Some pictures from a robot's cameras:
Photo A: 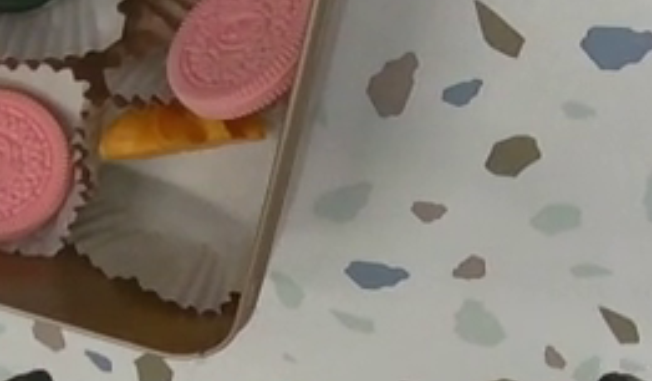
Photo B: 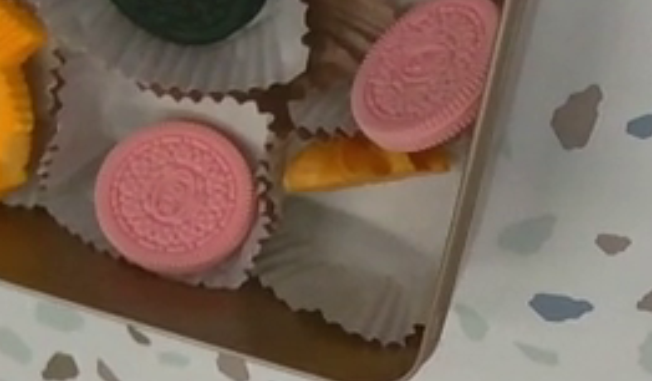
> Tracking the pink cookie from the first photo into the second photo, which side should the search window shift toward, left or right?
Right
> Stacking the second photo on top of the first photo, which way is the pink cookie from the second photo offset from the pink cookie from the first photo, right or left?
Right
